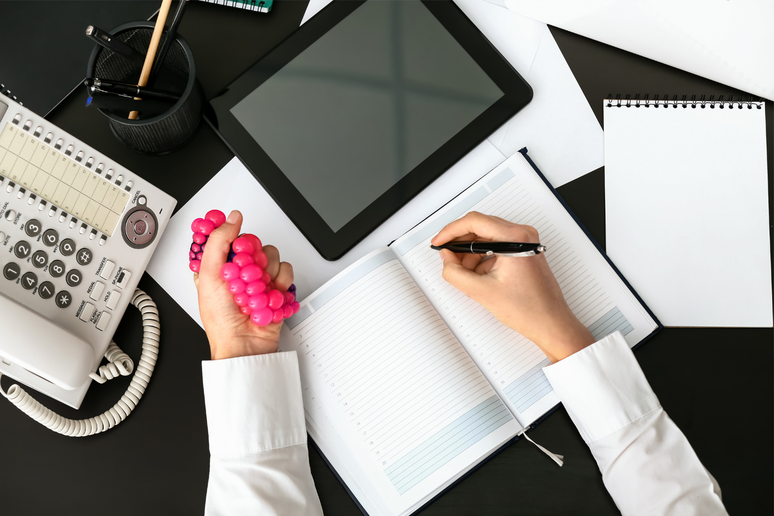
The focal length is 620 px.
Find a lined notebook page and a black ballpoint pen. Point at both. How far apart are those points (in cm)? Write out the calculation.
Lined notebook page: pixel (565, 264), depth ≈ 56.9 cm
Black ballpoint pen: pixel (492, 248), depth ≈ 51.3 cm
Difference across the image ≈ 7.8 cm
Depth difference = 56.9 - 51.3 = 5.6 cm
Total distance = sqrt(difference across the image^2 + depth difference^2) = sqrt(7.8^2 + 5.6^2) = 9.6 cm
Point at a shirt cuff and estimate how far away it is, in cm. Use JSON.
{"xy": [603, 387], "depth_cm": 52.0}
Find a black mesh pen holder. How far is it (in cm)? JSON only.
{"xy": [167, 79], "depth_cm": 57.4}
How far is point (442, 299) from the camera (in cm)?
56.6
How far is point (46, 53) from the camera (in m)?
0.607
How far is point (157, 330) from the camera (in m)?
0.558
